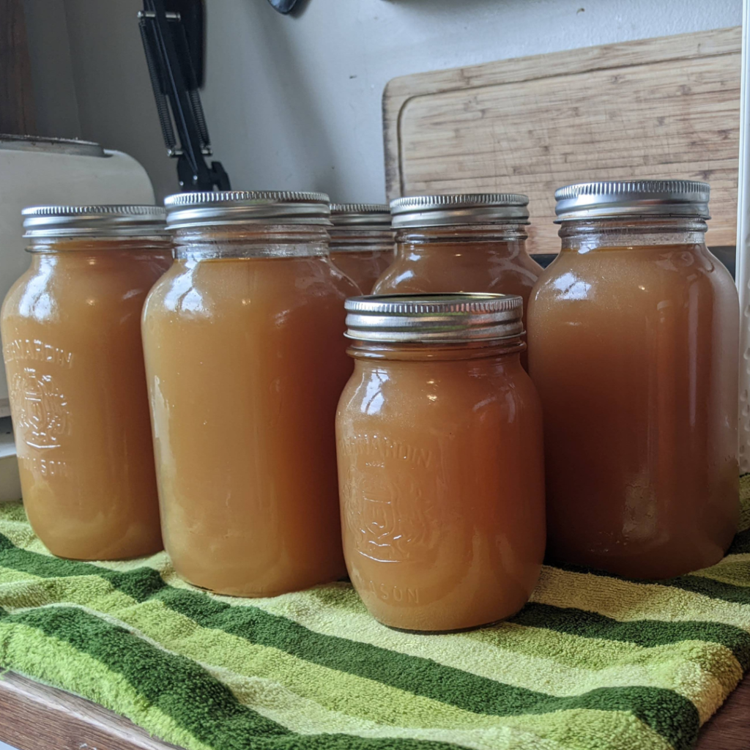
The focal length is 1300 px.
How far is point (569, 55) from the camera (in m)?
0.808
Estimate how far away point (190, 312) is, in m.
0.591
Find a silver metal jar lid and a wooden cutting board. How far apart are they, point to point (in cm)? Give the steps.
Silver metal jar lid: pixel (434, 317), depth ≈ 53.7 cm
Wooden cutting board: pixel (572, 123), depth ≈ 82.0 cm
Offset across the image ≈ 16.8 cm
Depth offset = 82.0 − 53.7 = 28.3 cm
Straight-line distance = √(offset across the image² + depth offset²) = √(16.8² + 28.3²) = 32.9 cm
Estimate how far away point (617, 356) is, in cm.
58.9
